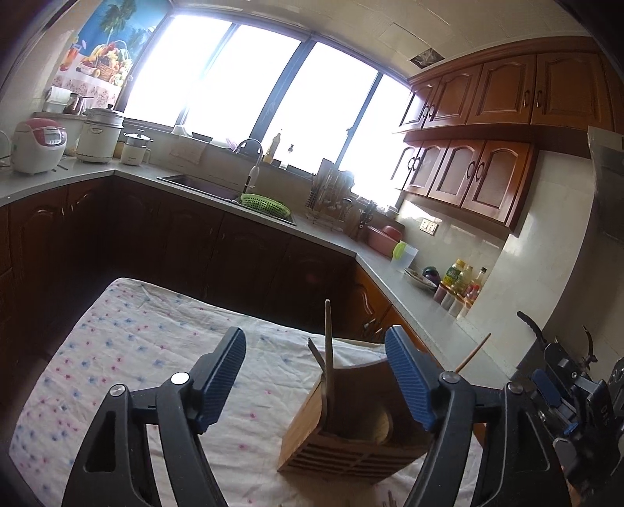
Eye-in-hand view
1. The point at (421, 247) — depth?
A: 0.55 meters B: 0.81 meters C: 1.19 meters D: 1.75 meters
D
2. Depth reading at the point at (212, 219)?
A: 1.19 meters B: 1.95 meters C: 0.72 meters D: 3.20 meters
A
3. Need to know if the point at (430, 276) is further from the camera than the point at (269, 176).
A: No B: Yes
A
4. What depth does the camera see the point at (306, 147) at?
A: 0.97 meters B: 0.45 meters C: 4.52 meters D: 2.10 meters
D
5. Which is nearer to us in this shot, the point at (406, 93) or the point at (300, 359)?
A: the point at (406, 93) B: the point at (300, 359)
B
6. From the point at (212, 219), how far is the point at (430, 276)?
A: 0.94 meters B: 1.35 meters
B
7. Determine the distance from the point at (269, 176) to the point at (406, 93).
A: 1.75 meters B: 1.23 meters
A
